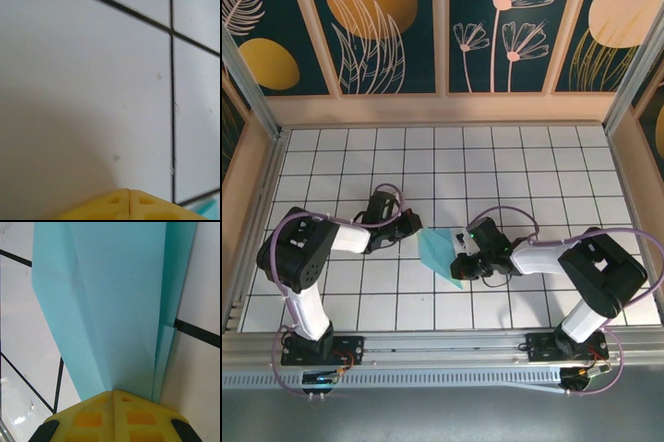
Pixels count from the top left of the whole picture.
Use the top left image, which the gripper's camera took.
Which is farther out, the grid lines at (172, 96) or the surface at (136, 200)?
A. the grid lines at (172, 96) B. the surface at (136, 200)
A
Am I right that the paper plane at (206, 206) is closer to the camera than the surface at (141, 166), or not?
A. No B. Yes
A
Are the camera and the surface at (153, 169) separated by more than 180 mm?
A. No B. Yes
A
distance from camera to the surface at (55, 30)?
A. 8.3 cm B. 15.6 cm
A
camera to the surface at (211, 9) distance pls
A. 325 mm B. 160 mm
B
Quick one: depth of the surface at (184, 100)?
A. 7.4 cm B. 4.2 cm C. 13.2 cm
C
